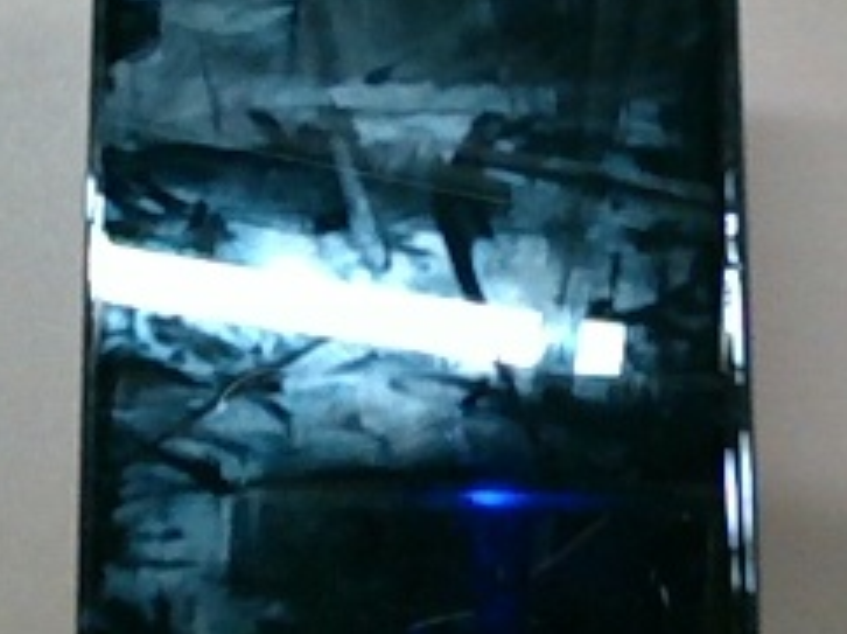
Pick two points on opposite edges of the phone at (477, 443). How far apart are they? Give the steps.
Actual size ≈ 7.0 cm
Edges: (85, 443), (750, 443)
Size in the image = 750 - 85 = 665 px
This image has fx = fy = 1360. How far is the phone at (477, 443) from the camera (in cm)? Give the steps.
Depth = focal length × actual size / size in the image = 1360 × 7.0 / 665 = 14.3 cm
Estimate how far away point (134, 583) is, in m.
0.14
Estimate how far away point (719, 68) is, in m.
0.15
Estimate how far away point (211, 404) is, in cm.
14.2
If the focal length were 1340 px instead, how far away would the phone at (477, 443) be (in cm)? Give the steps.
Depth = focal length × actual size / size in the image = 1340 × 7.0 / 665 = 14.1 cm
